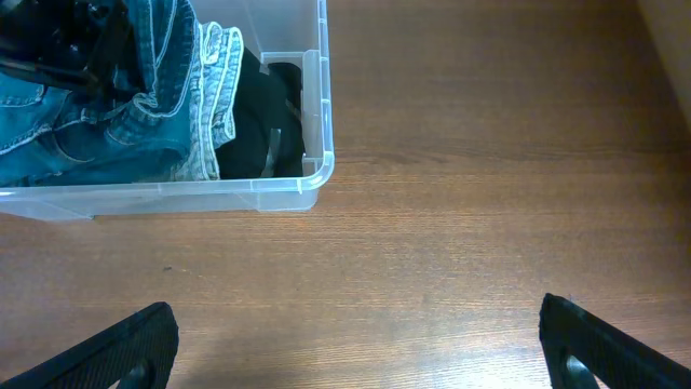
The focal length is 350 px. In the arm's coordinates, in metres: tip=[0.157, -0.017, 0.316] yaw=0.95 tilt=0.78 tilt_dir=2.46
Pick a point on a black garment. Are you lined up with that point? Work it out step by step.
Black garment: pixel (262, 155)
Where the gripper would land if lowered vertically: (326, 321)
Offset right in the image ~ -0.072 m
Offset up in the image ~ 0.168 m
Image right, in the arm's axes = (cos(yaw), sin(yaw)) = (cos(0.95), sin(0.95)) = (0.582, 0.813)
Image up, in the arm's axes = (-sin(yaw), cos(yaw)) = (-0.813, 0.582)
Move = offset right * image right + offset up * image up = -0.072 * (0.582, 0.813) + 0.168 * (-0.813, 0.582) = (-0.178, 0.039) m
Target = tip + move = (0.157, -0.017) + (-0.178, 0.039) = (-0.021, 0.022) m
Distance to move = sqrt((-0.178)**2 + 0.039**2) = 0.182 m
Lined up (within 0.02 m)? 0.182 >= 0.02, so no
